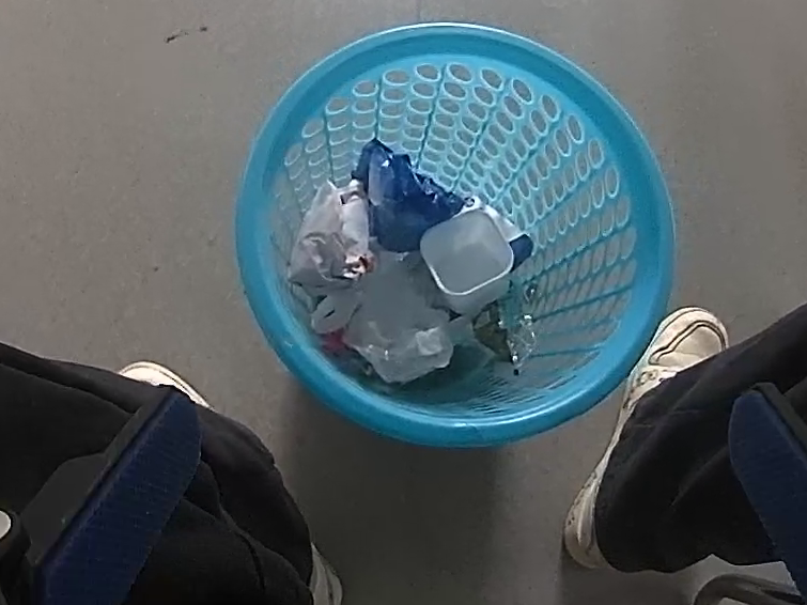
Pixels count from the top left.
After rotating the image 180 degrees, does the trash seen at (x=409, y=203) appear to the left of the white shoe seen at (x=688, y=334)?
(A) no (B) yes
A

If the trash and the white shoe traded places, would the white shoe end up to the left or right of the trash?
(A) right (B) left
B

